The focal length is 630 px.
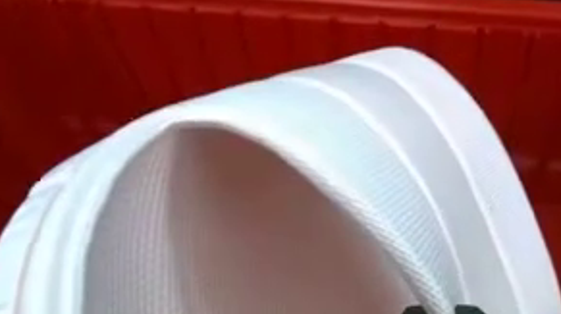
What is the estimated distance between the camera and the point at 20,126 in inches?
22.66

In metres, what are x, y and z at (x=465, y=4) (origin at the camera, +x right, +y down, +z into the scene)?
(0.119, -0.097, 0.398)

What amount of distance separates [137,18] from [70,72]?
9.3 centimetres

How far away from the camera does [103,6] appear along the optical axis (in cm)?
45.9

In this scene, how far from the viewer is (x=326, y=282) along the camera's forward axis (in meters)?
0.138

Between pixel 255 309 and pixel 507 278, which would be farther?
pixel 255 309

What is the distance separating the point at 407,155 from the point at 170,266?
53 millimetres

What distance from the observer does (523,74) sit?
414 mm

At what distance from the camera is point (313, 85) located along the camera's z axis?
124 mm

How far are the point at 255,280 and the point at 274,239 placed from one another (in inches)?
0.41

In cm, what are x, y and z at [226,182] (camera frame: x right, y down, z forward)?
(-1.1, 0.6, 13.3)

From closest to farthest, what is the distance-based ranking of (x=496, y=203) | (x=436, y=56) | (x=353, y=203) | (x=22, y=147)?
(x=353, y=203) → (x=496, y=203) → (x=436, y=56) → (x=22, y=147)

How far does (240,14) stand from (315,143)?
1.125 ft

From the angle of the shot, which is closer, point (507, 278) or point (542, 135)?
point (507, 278)

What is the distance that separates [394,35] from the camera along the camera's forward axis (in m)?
0.416

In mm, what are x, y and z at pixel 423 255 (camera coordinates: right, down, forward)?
(23, 16, 97)

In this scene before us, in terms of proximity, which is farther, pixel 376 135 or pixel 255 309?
pixel 255 309

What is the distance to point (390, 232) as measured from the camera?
0.317 feet

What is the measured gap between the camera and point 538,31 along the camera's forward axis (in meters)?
0.388

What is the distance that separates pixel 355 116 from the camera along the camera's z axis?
0.376ft

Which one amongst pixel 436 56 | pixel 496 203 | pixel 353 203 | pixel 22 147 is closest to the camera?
pixel 353 203
